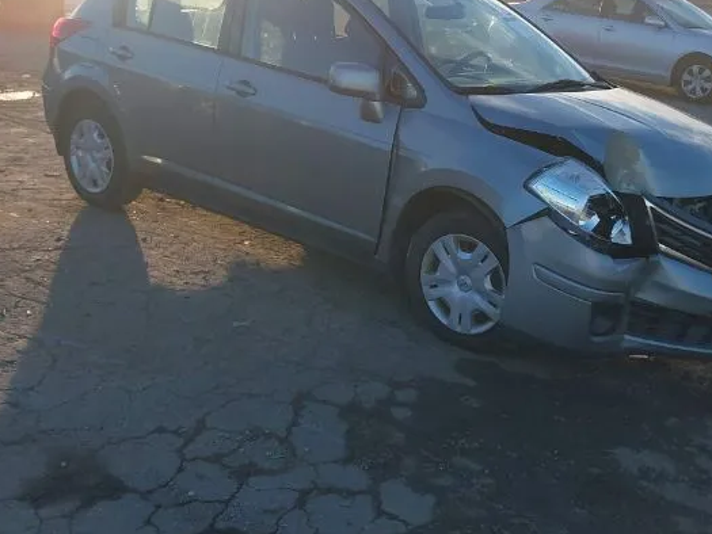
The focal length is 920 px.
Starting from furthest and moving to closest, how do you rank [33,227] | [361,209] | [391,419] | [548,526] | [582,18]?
[582,18] → [33,227] → [361,209] → [391,419] → [548,526]

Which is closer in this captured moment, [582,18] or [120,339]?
[120,339]

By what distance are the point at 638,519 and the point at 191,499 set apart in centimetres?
155

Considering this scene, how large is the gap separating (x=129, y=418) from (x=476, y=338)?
5.29ft

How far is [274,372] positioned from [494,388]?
98 cm

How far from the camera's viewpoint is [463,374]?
4.23m

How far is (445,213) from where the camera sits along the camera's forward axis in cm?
434

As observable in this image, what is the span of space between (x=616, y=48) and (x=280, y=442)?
11.2 meters

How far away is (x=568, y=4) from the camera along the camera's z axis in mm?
13713

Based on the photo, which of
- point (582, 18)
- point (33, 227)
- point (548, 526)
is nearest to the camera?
point (548, 526)

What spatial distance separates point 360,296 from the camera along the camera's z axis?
5120 mm

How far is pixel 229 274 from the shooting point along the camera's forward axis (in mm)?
5358

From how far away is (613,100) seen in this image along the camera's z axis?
4.75m

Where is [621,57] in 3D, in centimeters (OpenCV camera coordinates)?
(389, -306, 1328)

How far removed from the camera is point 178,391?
3991mm

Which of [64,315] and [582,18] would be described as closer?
[64,315]

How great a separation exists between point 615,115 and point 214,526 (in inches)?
106

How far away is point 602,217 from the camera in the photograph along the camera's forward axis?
385 cm

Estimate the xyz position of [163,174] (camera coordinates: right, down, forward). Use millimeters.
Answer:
(-1175, -569, 5663)

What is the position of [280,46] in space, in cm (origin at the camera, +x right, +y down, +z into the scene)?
(-42, -121, 503)

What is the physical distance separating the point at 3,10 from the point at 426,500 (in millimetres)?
16524

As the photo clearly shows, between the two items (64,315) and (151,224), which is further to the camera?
(151,224)

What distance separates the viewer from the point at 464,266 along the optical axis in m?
4.31
